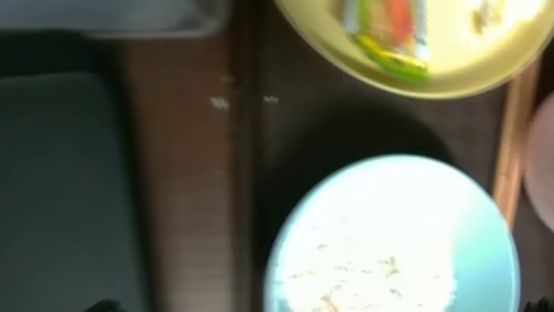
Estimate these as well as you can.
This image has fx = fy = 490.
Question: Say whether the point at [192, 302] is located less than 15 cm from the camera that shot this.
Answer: no

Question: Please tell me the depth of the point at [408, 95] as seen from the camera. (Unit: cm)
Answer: 26.5 cm

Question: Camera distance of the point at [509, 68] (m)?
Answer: 0.254 m

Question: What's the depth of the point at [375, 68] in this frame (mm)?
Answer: 254 mm

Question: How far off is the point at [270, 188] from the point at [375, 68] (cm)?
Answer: 8.4 cm

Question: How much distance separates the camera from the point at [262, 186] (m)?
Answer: 0.251 m

